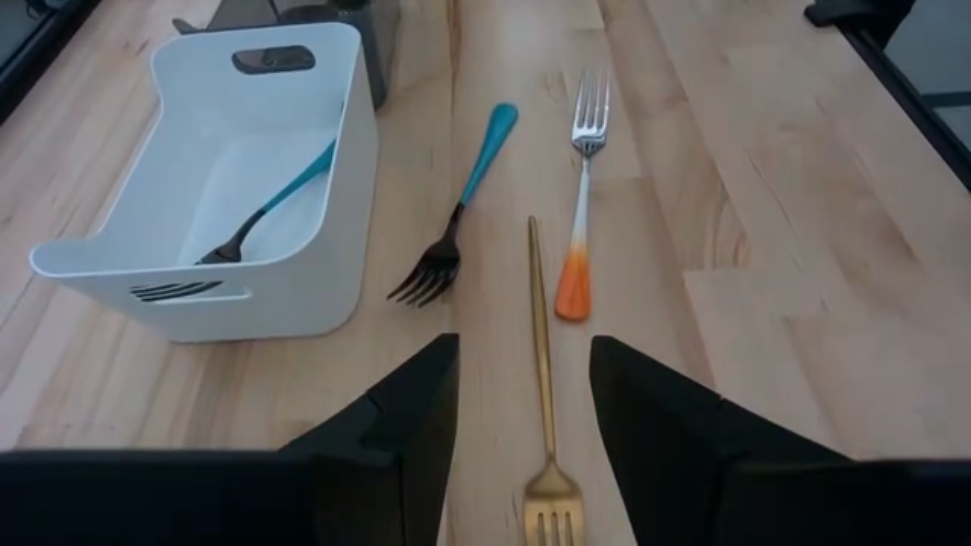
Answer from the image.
<question>What is the distance that the fingertips are from the handle at 504,119 in cm?</question>
<answer>~30.2 centimetres</answer>
<question>What is the distance that the fingertips are from the blue-handled fork at 433,275 in cm?</question>
<answer>~19.6 centimetres</answer>
<question>What is the distance that the fingertips are from the gold fork at 554,498 in cm?</question>
<answer>~14.6 centimetres</answer>
